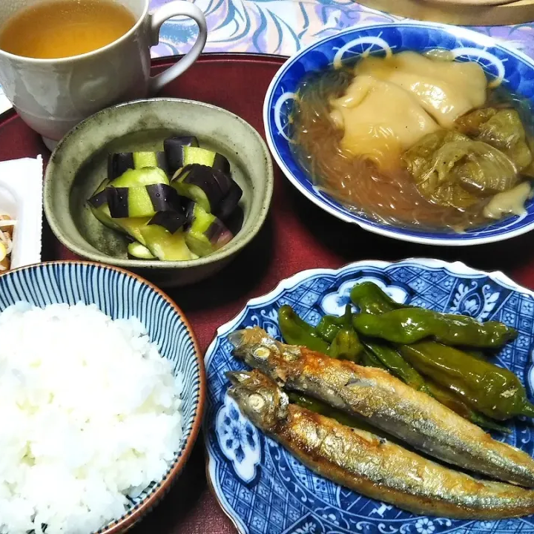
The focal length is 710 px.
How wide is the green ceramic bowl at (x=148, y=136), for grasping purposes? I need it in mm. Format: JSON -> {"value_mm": 108}
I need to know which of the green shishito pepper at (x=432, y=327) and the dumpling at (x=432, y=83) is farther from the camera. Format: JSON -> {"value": "dumpling"}
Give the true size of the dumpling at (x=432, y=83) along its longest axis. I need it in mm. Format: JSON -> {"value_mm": 69}
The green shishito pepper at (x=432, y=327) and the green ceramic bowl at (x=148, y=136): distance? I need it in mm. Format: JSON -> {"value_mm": 162}
